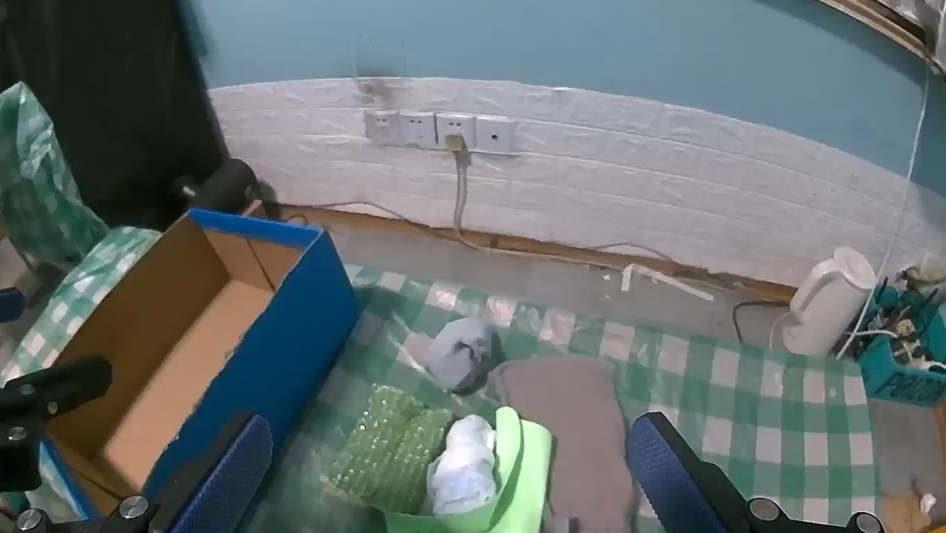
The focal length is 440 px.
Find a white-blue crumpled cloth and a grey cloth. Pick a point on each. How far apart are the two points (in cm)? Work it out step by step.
White-blue crumpled cloth: pixel (463, 465), depth ≈ 29.8 cm
Grey cloth: pixel (582, 451), depth ≈ 30.7 cm
Offset across the image ≈ 9.2 cm
Depth offset = 30.7 - 29.8 = 0.9 cm
Total distance = √(offset across the image² + depth offset²) = √(9.2² + 0.9²) = 9.2 cm
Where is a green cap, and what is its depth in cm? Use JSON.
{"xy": [505, 515], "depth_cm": 27.8}
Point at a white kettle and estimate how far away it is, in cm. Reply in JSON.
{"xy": [821, 310], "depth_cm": 65.6}
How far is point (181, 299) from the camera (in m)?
0.446
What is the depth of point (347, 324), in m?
0.409
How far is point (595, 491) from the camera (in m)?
0.277
